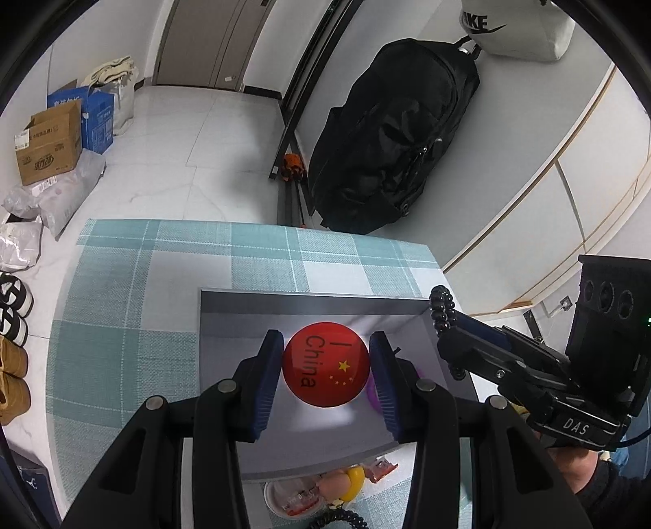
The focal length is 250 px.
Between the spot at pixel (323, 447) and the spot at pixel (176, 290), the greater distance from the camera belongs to the spot at pixel (176, 290).
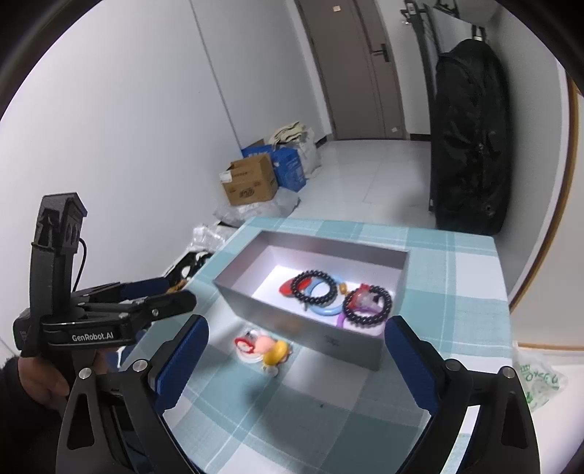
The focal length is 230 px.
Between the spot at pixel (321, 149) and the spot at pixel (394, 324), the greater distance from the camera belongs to the spot at pixel (321, 149).
